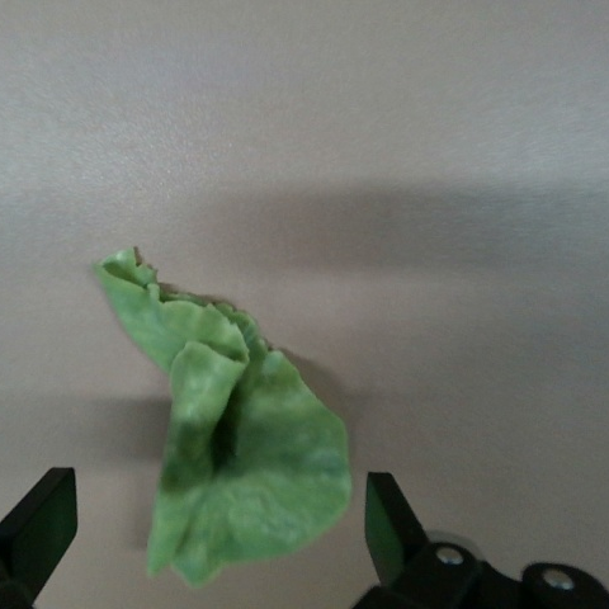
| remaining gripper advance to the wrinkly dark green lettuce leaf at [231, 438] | 3cm |
